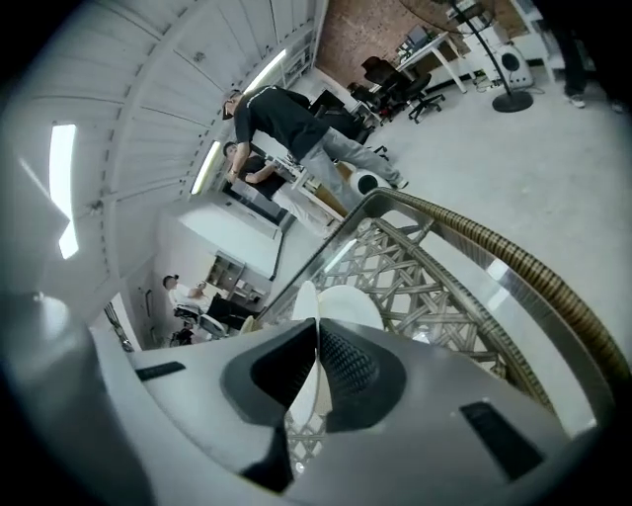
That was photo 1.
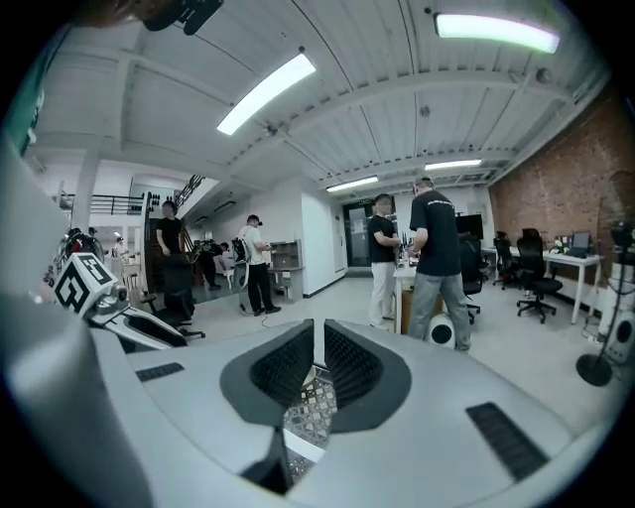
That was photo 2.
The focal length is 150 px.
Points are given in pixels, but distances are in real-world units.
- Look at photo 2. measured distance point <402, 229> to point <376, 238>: 3.420 meters
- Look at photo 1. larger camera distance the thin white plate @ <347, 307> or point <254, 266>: point <254, 266>
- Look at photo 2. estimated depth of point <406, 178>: 3.498 meters
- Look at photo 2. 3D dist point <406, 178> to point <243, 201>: 4.952 meters
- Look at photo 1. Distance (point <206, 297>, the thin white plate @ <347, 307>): 2.586 meters
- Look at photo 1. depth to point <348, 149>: 1.040 meters
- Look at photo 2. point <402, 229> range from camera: 4.483 meters
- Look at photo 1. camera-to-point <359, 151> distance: 1.049 meters
